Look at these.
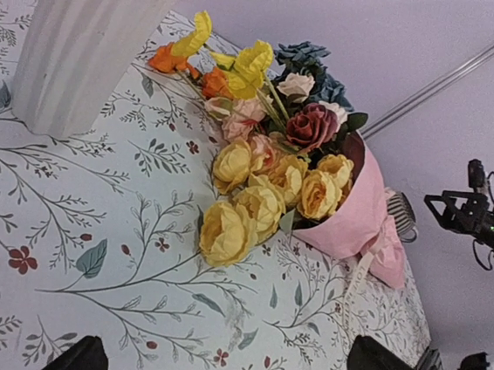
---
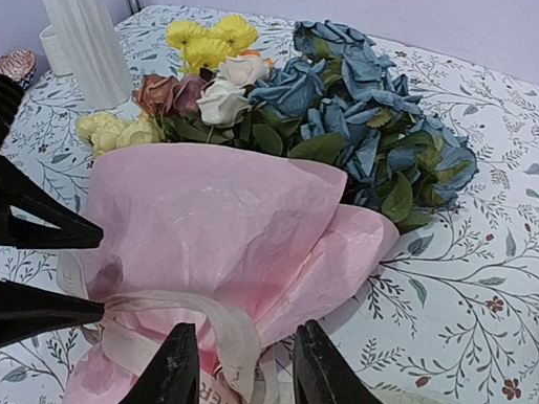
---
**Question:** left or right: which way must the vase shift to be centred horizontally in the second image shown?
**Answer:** right

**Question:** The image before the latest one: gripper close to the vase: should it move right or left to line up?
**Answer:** left

